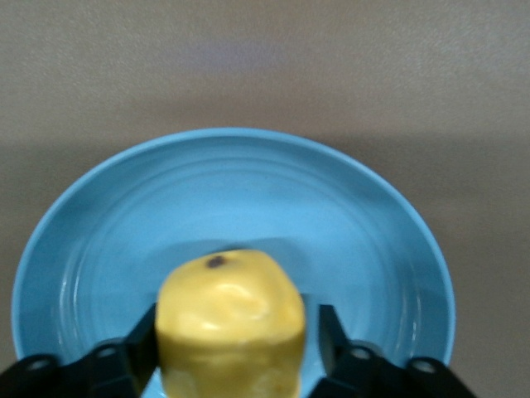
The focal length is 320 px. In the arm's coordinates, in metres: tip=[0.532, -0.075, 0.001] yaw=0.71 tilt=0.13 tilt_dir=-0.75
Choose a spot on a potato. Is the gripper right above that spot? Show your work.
Potato: pixel (231, 318)
Spot straight below the gripper: (246, 317)
Offset right in the image ≈ -0.003 m
Offset up in the image ≈ 0.025 m
Image right, in the arm's axes = (cos(yaw), sin(yaw)) = (cos(0.71), sin(0.71)) = (0.758, 0.652)
Image up, in the arm's axes = (-sin(yaw), cos(yaw)) = (-0.652, 0.758)
Move = offset right × image right + offset up × image up = -0.003 × (0.758, 0.652) + 0.025 × (-0.652, 0.758) = (-0.019, 0.017) m
Target = tip + move = (0.532, -0.075) + (-0.019, 0.017) = (0.513, -0.058) m
Distance to move = √((-0.019)² + 0.017²) = 0.025 m
Lined up (within 0.02 m)? 0.025 ≥ 0.02, so no
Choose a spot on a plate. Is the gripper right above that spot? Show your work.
Plate: pixel (248, 182)
Spot straight below the gripper: (246, 317)
Offset right in the image ≈ 0.003 m
Offset up in the image ≈ 0.070 m
Image right, in the arm's axes = (cos(yaw), sin(yaw)) = (cos(0.71), sin(0.71)) = (0.758, 0.652)
Image up, in the arm's axes = (-sin(yaw), cos(yaw)) = (-0.652, 0.758)
Move = offset right × image right + offset up × image up = 0.003 × (0.758, 0.652) + 0.070 × (-0.652, 0.758) = (-0.043, 0.055) m
Target = tip + move = (0.532, -0.075) + (-0.043, 0.055) = (0.489, -0.020) m
Distance to move = √((-0.043)² + 0.055²) = 0.070 m
Lined up (within 0.02 m)? 0.070 ≥ 0.02, so no
